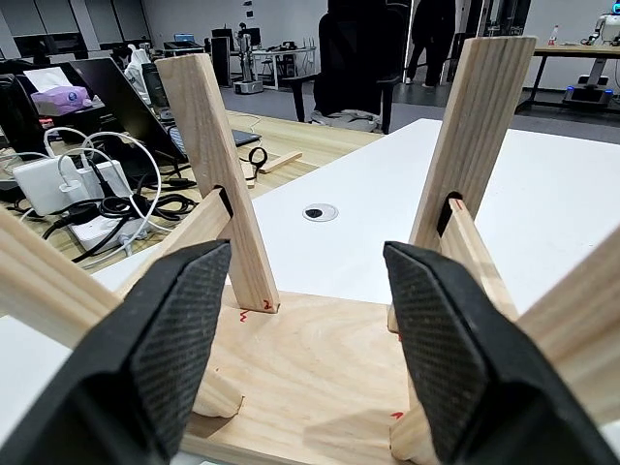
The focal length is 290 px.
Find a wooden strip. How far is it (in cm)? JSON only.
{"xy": [188, 77], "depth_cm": 16.3}
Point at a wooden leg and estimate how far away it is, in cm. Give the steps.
Pixel: (494, 65)
Edges: (441, 131), (499, 149)
Apparent span = sqrt((499 - 441)^2 + (149 - 131)^2) = 61 px
True span: about 2.9 cm
Distance from the camera = focal length * true span / apparent span = 290 * 2.9 / 61 = 13.8 cm
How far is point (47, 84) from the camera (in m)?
0.88
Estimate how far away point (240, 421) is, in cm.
18.3
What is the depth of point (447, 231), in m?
0.16
